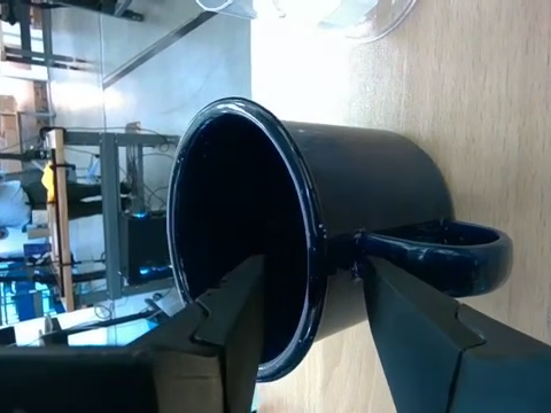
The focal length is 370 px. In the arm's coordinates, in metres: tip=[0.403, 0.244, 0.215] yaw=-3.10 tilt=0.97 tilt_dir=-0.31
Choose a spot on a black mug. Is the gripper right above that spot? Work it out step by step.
Black mug: at (366, 195)
Going straight down, the gripper lands at: (322, 274)
Gap right in the picture ≈ -0.001 m
Gap up in the picture ≈ 0.023 m
Picture right, in the arm's axes = (cos(yaw), sin(yaw)) = (cos(-3.10), sin(-3.10)) = (-0.999, -0.042)
Picture up, in the arm's axes = (-sin(yaw), cos(yaw)) = (0.042, -0.999)
Move = gap right × picture right + gap up × picture up = -0.001 × (-0.999, -0.042) + 0.023 × (0.042, -0.999) = (0.002, -0.023) m
Goal = tip + move = (0.403, 0.244) + (0.002, -0.023) = (0.405, 0.221) m
Length of the move = √(0.002² + (-0.023)²) = 0.023 m
Lined up (within 0.02 m)? 0.023 ≥ 0.02, so no
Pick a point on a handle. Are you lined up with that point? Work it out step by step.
Handle: at (470, 252)
Going straight down, the gripper lands at: (322, 274)
Gap right in the picture ≈ 0.032 m
Gap up in the picture ≈ 0.008 m
Picture right, in the arm's axes = (cos(yaw), sin(yaw)) = (cos(-3.10), sin(-3.10)) = (-0.999, -0.042)
Picture up, in the arm's axes = (-sin(yaw), cos(yaw)) = (0.042, -0.999)
Move = gap right × picture right + gap up × picture up = 0.032 × (-0.999, -0.042) + 0.008 × (0.042, -0.999) = (-0.032, -0.009) m
Goal = tip + move = (0.403, 0.244) + (-0.032, -0.009) = (0.371, 0.235) m
Length of the move = √((-0.032)² + (-0.009)²) = 0.033 m
Lined up (within 0.02 m)? 0.033 ≥ 0.02, so no
